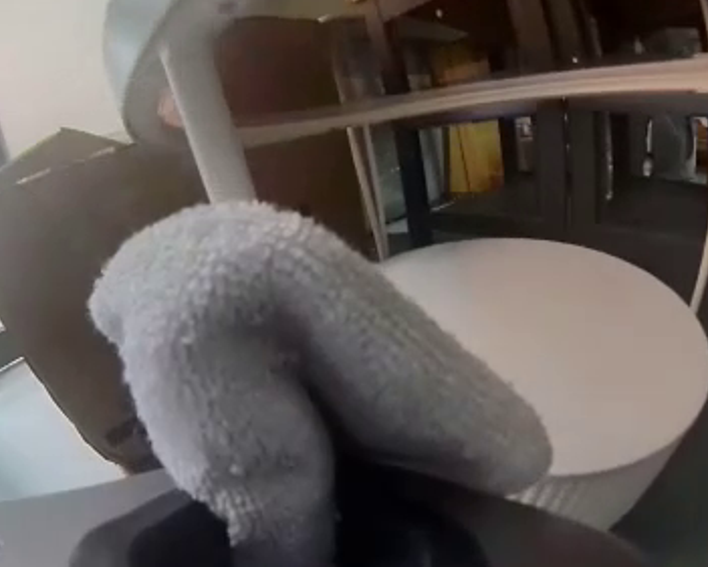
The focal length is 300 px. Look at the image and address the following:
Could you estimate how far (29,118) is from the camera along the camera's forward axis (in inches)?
28.04

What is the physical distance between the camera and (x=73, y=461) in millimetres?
378

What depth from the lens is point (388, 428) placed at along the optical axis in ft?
0.221

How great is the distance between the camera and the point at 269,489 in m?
0.059

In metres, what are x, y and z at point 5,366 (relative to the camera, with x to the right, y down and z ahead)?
(-1.427, 0.330, 0.723)

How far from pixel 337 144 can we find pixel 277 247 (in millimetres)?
636

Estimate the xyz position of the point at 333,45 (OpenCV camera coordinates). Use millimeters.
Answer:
(-23, -557, 623)

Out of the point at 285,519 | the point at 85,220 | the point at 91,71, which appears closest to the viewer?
the point at 285,519

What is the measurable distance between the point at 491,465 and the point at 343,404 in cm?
4.1

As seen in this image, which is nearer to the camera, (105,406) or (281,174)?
(105,406)

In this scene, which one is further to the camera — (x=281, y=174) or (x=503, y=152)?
(x=503, y=152)

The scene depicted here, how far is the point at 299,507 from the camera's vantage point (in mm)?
61

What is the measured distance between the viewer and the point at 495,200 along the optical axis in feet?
2.606

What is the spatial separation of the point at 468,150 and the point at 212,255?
2.192 meters

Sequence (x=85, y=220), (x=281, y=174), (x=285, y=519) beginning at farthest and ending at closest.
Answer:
(x=281, y=174)
(x=85, y=220)
(x=285, y=519)

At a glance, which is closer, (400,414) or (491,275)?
(400,414)

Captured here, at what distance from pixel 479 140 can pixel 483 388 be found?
7.434 ft

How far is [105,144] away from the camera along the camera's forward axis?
350 millimetres

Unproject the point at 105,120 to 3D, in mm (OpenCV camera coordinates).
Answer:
(-1018, -740, 954)

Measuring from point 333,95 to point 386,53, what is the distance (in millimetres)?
186

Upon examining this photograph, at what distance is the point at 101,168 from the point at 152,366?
1.431 ft

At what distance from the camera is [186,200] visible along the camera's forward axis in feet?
1.365

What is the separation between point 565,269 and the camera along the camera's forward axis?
399 mm
